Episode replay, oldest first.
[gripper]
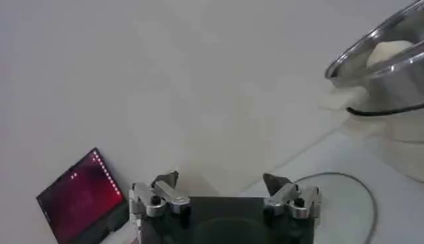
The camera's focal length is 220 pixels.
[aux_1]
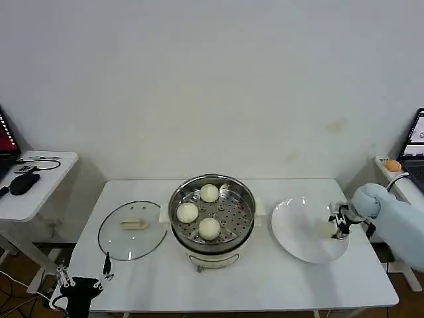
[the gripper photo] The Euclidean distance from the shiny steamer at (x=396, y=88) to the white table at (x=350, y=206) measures 249mm.
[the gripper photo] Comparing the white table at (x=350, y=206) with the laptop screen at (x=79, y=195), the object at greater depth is the laptop screen.
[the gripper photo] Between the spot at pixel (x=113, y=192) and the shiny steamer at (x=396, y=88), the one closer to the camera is the shiny steamer at (x=396, y=88).
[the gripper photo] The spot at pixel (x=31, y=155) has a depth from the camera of 904mm.
